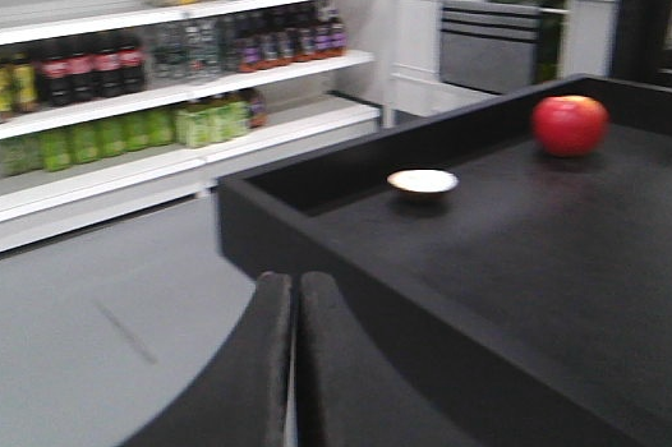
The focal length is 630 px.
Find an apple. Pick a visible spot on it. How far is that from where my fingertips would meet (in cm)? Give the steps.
Where the fingertips would meet: pixel (293, 321), depth ≈ 12.0 cm
Apple: pixel (569, 124), depth ≈ 86.6 cm
Ahead = object depth - fingertip depth = 86.6 - 12.0 = 74.6 cm
Right of the fingertips ≈ 37.7 cm
Down from the fingertips ≈ -8.5 cm
Distance = sqrt(ahead^2 + right^2 + down^2) = sqrt(74.6^2 + 37.7^2 + (-8.5)^2) = 84.0 cm
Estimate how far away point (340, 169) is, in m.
0.795
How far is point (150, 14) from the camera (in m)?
2.288
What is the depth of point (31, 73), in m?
2.232
